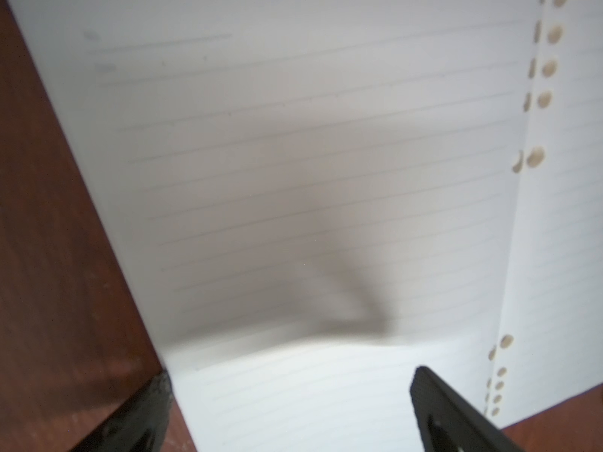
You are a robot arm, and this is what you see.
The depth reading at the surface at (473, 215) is 10.5 cm.
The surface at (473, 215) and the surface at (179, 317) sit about 11.9 cm from each other.
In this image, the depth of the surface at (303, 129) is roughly 7.9 cm.
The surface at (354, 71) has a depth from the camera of 7.8 cm.
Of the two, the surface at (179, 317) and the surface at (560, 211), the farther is the surface at (560, 211).
